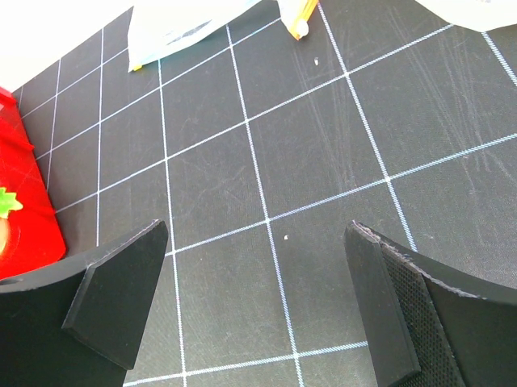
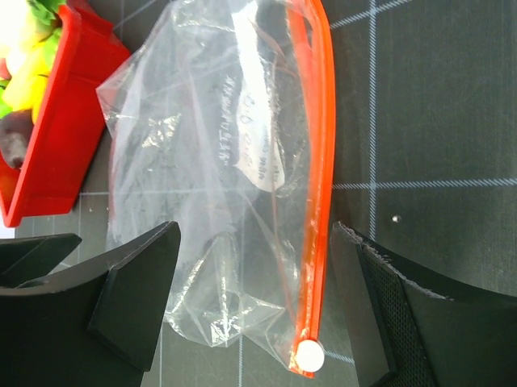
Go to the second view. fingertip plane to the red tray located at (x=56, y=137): 20 cm
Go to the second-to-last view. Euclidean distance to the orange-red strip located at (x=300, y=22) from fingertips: 25 cm
